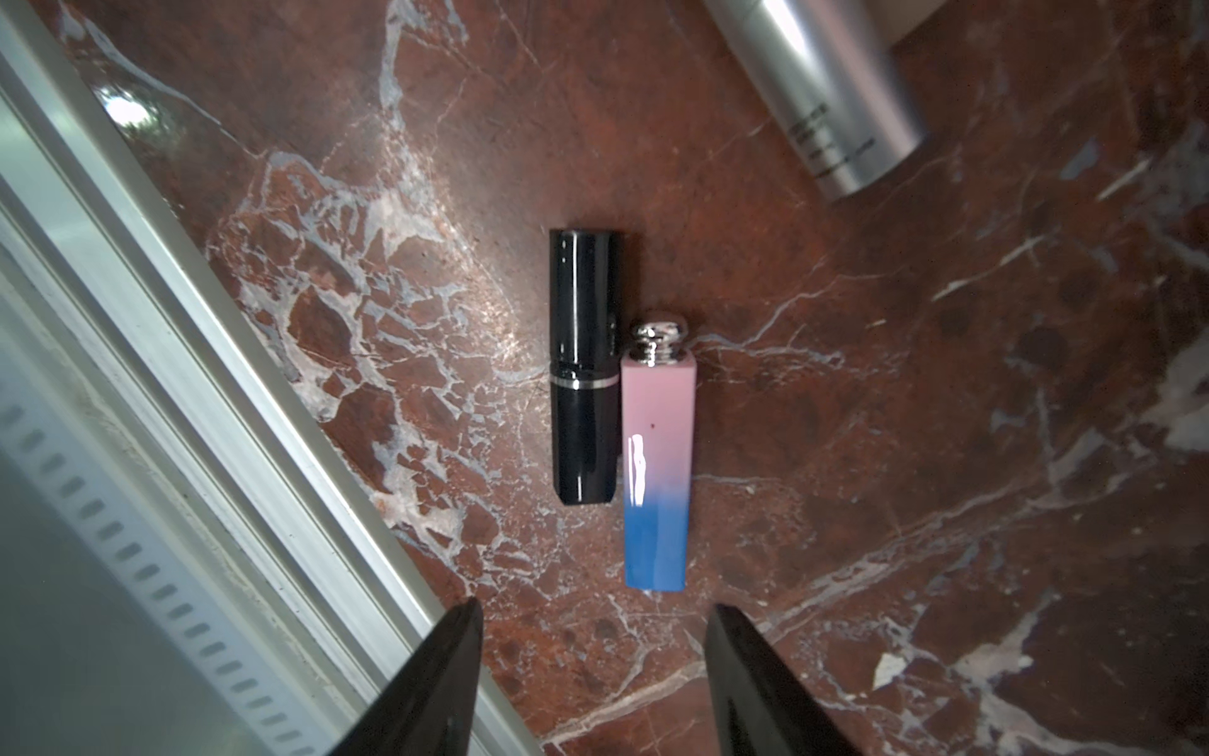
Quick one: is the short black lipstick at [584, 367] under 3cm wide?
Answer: Yep
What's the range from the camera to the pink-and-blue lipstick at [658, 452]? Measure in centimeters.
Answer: It's 12.0cm away.
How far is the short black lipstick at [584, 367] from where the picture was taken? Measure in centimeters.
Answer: Somewhere near 11.7cm.
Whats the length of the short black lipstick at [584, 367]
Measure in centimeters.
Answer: Best guess, 7.4cm.
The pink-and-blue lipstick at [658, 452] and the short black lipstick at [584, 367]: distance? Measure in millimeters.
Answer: The distance is about 31mm.
